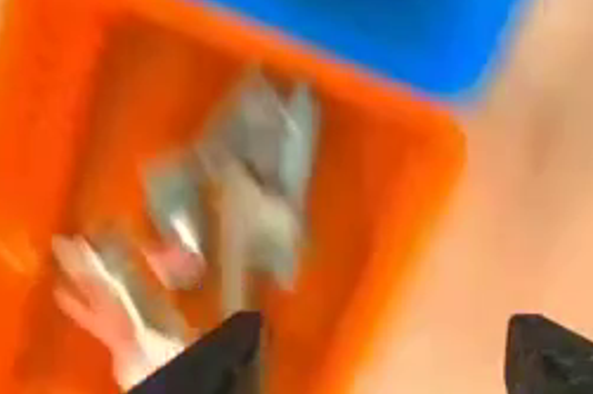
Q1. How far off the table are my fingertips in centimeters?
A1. 11.0 cm

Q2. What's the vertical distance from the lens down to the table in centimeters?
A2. 21.2 cm

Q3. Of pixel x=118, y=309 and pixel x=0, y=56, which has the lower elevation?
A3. pixel x=118, y=309

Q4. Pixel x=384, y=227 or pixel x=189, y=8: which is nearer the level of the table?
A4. pixel x=384, y=227

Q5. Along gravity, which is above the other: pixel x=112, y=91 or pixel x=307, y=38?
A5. pixel x=307, y=38

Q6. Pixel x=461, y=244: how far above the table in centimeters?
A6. 0.0 cm

